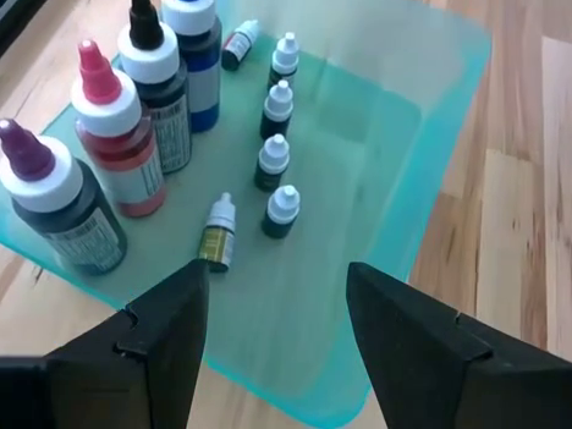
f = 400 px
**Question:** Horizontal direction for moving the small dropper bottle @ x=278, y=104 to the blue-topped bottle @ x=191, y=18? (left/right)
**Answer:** Left.

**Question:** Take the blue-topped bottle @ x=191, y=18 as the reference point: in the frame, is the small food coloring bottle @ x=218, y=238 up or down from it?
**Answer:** Down.

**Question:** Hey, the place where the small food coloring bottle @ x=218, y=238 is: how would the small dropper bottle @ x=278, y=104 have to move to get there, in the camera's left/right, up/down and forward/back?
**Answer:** Left: 1.4 inches, down: 3.3 inches and back: 0.7 inches.

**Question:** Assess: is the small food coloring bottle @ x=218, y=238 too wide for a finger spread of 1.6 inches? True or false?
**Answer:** False.

